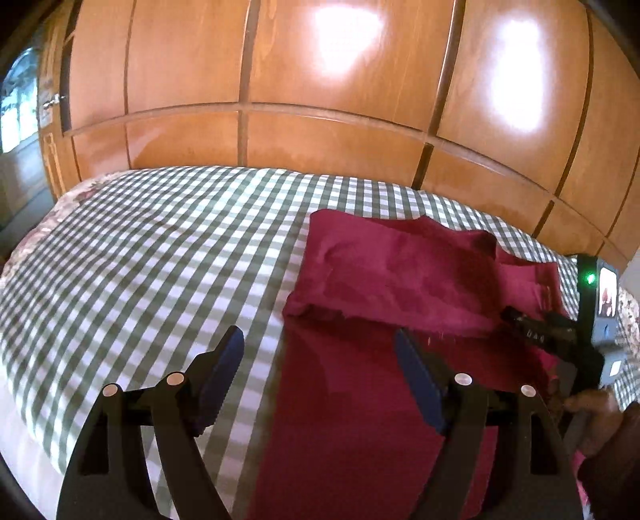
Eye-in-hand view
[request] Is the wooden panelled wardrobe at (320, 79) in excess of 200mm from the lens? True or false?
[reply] True
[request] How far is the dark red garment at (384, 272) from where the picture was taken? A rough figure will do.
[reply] 248mm
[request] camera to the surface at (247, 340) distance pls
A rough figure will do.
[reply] 203mm
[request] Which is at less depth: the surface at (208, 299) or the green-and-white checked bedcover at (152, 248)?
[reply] The surface at (208, 299)
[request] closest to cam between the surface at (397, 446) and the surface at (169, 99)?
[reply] The surface at (397, 446)
